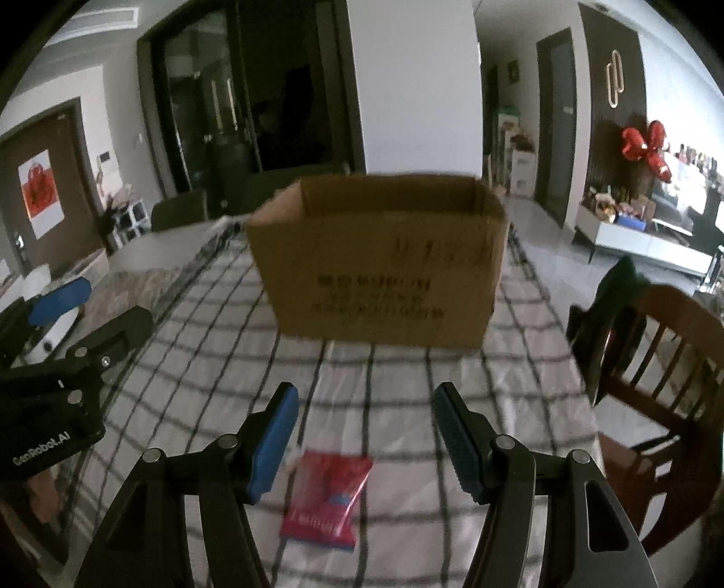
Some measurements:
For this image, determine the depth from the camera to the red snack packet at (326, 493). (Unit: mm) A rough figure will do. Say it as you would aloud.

one hundred sixty-five millimetres

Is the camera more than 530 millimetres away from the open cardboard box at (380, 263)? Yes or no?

no

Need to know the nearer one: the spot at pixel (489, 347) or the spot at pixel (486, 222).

the spot at pixel (486, 222)

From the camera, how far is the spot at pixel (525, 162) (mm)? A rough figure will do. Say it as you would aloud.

two thousand six hundred nine millimetres

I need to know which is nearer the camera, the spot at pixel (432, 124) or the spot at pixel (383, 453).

the spot at pixel (383, 453)

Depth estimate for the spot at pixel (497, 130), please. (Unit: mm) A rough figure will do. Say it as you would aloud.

two thousand eight hundred seventy-seven millimetres

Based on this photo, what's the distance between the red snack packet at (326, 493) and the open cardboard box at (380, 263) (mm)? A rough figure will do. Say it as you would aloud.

one hundred eighty-five millimetres

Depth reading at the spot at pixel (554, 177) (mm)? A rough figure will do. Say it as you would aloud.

two thousand two hundred eighty-five millimetres

